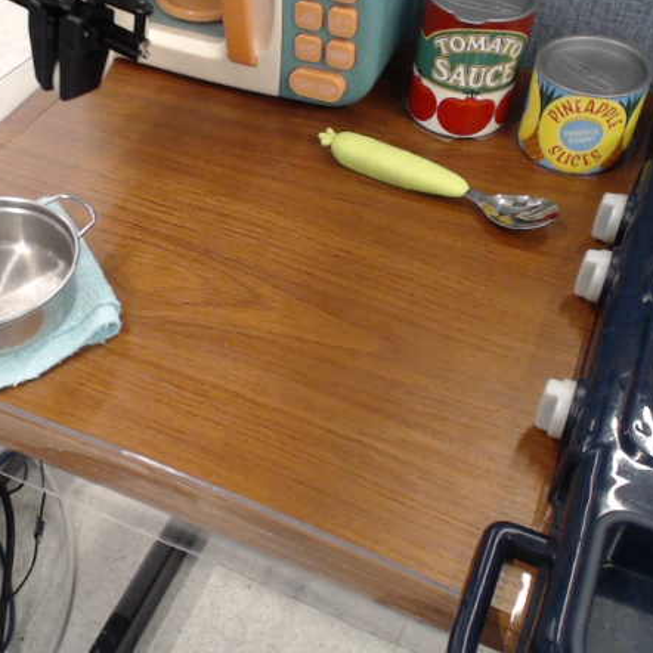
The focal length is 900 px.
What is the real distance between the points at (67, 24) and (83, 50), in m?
0.02
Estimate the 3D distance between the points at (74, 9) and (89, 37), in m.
0.02
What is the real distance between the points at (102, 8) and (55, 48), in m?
0.04
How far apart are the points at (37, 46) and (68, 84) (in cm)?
2.7
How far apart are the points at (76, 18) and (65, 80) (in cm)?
3.8
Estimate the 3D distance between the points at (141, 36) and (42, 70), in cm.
7.0
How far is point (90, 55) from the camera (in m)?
0.48
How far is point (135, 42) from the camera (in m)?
0.47
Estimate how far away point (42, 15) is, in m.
0.48
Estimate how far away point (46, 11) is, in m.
0.48
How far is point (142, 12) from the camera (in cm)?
45.8
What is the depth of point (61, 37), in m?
0.51
